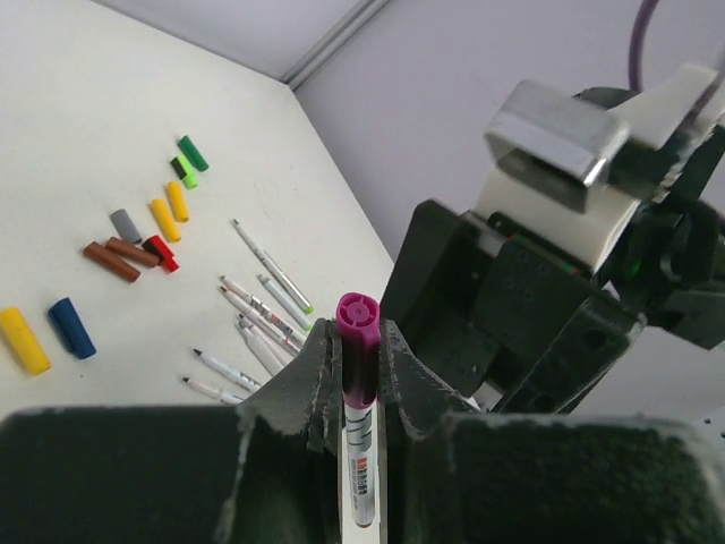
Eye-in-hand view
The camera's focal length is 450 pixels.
### Are the camera and the surface at x=538, y=151 separated by more than 20 cm?
no

### Please tell me whether the surface at x=500, y=381 or the white barrel near x=359, y=453 is farther from the camera.
the surface at x=500, y=381

### Could you estimate how far the surface at x=126, y=221 is from the camera?
36.3 cm

### How much more depth does the surface at x=492, y=78 have than the surface at x=278, y=356?
30.6 cm

### Which one's further back, the surface at x=150, y=23 or the surface at x=446, y=397?
the surface at x=150, y=23

